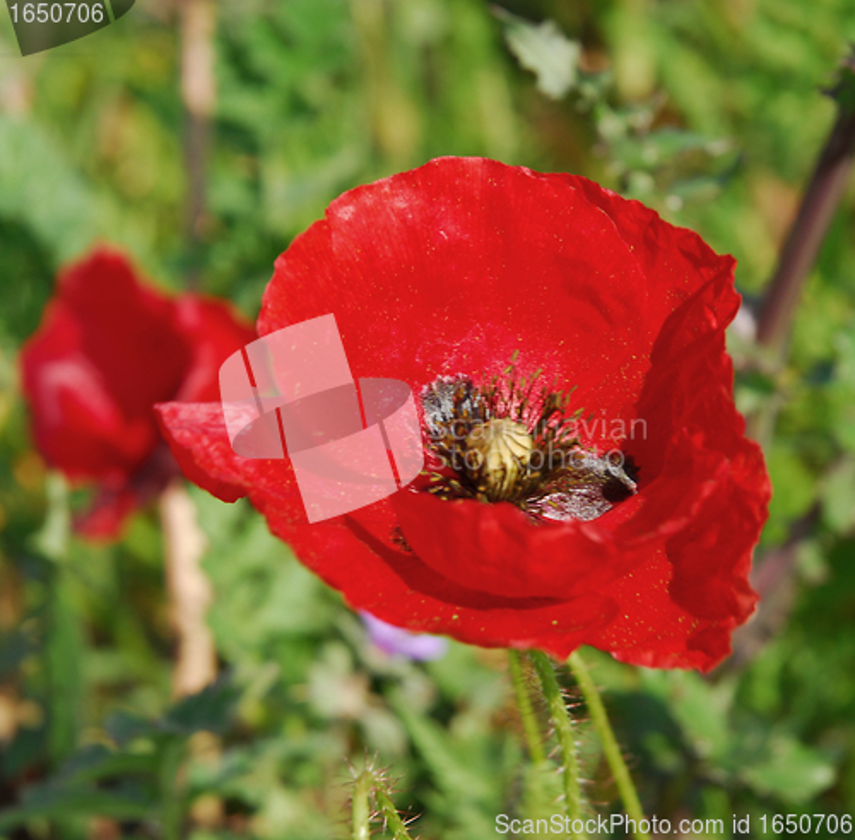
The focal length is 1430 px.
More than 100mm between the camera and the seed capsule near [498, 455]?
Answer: yes
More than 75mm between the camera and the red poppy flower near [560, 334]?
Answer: yes
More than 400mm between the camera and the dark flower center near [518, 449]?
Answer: no
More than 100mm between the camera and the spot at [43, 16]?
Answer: yes
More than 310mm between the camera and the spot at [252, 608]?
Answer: no
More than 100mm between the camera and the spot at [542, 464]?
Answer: yes
